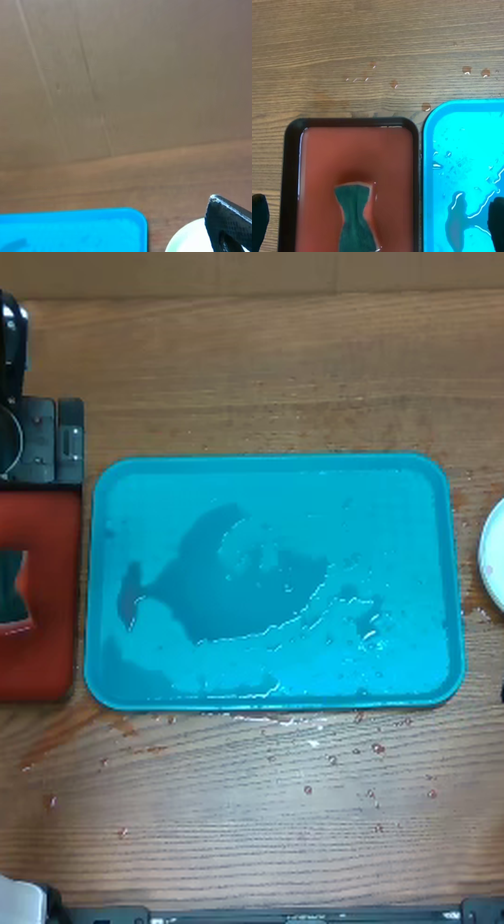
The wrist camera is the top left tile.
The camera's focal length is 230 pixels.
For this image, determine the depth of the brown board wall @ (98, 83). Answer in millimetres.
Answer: Roughly 613 mm.
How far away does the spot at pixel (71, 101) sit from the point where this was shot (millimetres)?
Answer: It's about 639 mm away.
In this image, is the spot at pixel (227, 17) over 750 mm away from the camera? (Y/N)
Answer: N
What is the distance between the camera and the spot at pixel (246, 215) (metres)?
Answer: Roughly 0.079 m.
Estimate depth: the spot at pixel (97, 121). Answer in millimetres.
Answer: Maybe 654 mm.
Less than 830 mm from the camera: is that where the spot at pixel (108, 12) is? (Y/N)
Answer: Y
